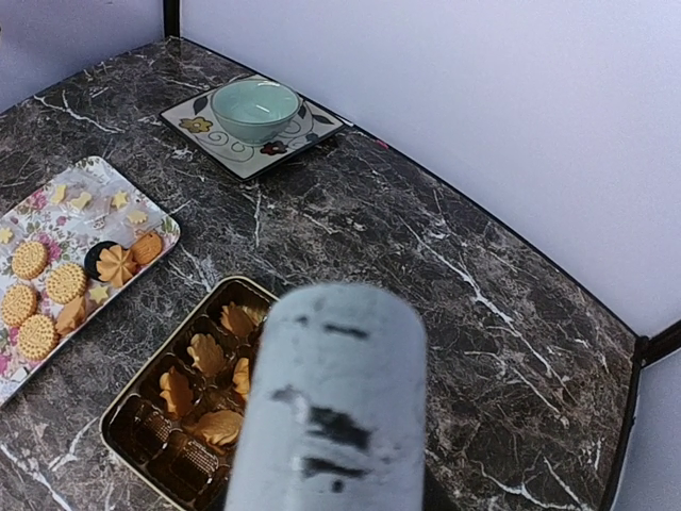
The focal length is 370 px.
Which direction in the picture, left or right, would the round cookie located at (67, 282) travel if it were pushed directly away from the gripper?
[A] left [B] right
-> A
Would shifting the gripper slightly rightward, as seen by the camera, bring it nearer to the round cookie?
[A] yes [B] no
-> B
